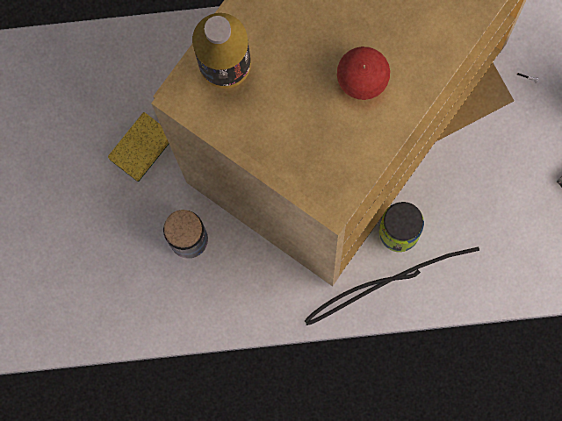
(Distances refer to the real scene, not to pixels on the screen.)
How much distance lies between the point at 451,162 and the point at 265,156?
0.682 m

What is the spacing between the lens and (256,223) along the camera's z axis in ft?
8.610

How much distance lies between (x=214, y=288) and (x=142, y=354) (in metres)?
0.152

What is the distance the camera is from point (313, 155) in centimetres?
214.8

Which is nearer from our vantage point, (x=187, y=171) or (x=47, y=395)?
(x=187, y=171)

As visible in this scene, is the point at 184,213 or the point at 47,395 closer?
the point at 184,213

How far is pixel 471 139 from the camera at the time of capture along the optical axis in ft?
9.095

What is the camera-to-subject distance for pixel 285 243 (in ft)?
8.576

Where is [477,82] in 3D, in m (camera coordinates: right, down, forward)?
(0.311, -0.202, 2.766)

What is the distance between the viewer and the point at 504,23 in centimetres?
257.6

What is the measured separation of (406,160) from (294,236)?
219 millimetres

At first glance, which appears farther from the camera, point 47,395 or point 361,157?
point 47,395

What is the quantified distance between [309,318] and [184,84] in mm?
672

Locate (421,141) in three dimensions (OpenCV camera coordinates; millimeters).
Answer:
(205, -101, 2552)

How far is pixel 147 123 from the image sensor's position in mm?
2758

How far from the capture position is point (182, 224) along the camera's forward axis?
8.606 ft

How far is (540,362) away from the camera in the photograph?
11.071 feet
